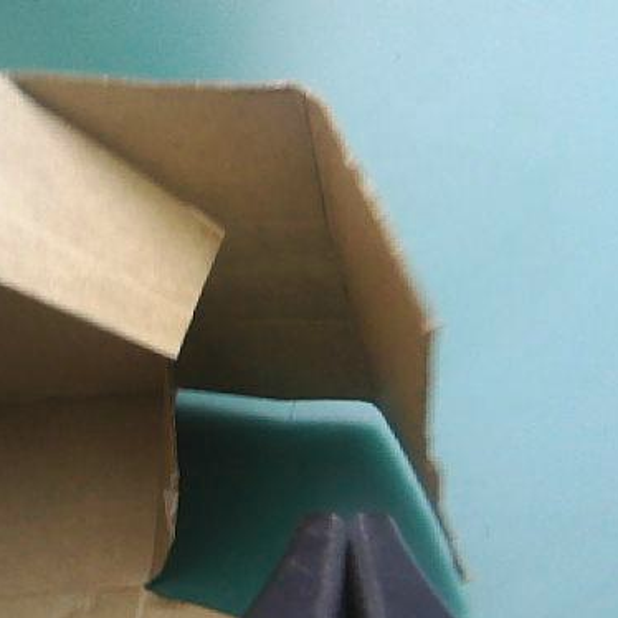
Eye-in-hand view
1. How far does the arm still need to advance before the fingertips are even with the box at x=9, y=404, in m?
0.249m or so.
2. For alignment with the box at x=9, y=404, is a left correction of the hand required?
yes
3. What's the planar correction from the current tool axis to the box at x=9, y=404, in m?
It's 0.155m to the left and 0.083m down.
